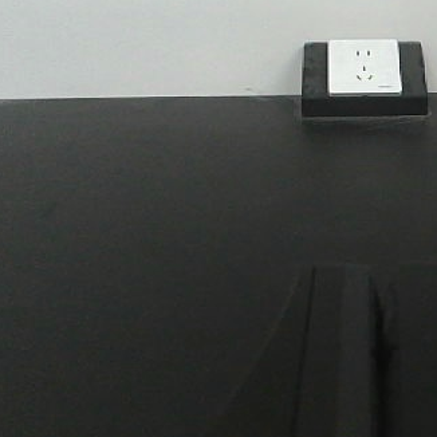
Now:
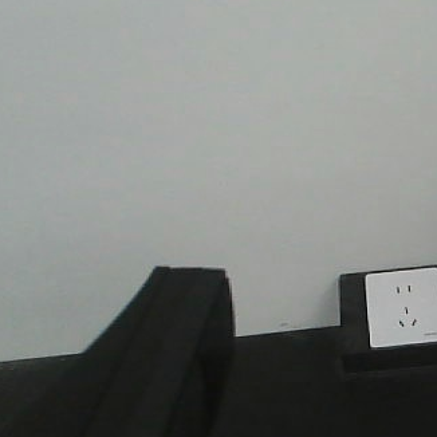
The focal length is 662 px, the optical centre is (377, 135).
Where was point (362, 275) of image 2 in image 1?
[325, 42]
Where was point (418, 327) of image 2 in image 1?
[374, 81]
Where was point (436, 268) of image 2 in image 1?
[394, 40]
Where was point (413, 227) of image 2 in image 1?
[376, 1]
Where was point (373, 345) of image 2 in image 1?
[331, 92]
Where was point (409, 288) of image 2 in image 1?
[368, 53]
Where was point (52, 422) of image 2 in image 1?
on the gripper
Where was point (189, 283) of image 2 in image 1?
on the gripper
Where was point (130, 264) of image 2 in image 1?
[106, 12]
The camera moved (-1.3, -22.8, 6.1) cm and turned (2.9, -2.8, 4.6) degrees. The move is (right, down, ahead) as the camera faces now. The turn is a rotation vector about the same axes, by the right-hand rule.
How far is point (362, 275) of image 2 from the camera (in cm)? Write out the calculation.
Same point in image 1: (325, 42)
Lens distortion: small
Corrected for the turn = (325, 42) rotated by (-2.9, 2.8, -4.6) degrees = (352, 79)
Shift in y = 79 - 275 = -196 px
Pixels from centre = 79 - 135 = -56 px
Depth = (focal length * move down - pixels from centre * move ahead) / shift = (662 * (-22.8) - (-56) * 6.1) / (-196) = (-15093.6 - (-341.6)) / (-196) = -14752 / (-196) = 75.3 cm
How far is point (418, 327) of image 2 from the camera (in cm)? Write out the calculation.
Same point in image 1: (374, 81)
Lens distortion: small
Corrected for the turn = (374, 81) rotated by (-2.9, 2.8, -4.6) degrees = (403, 114)
Shift in y = 114 - 327 = -213 px
Pixels from centre = 114 - 135 = -21 px
Depth = (focal length * move down - pixels from centre * move ahead) / shift = (662 * (-22.8) - (-21) * 6.1) / (-213) = (-15093.6 - (-128.1)) / (-213) = -14965.5 / (-213) = 70.3 cm
